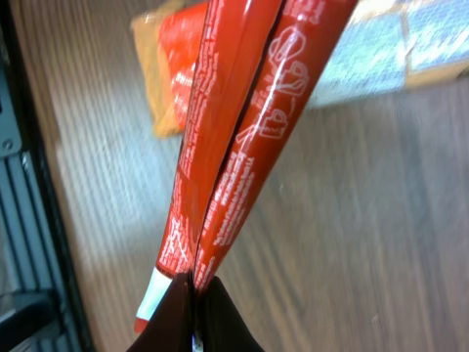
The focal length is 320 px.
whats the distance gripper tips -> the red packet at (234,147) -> 49 millimetres.
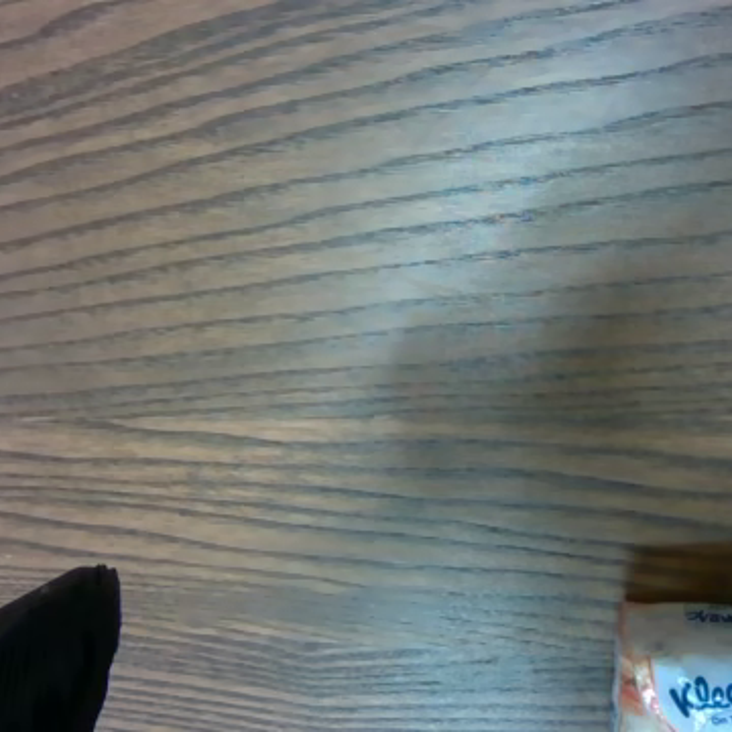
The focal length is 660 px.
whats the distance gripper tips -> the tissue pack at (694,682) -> 91 millimetres.
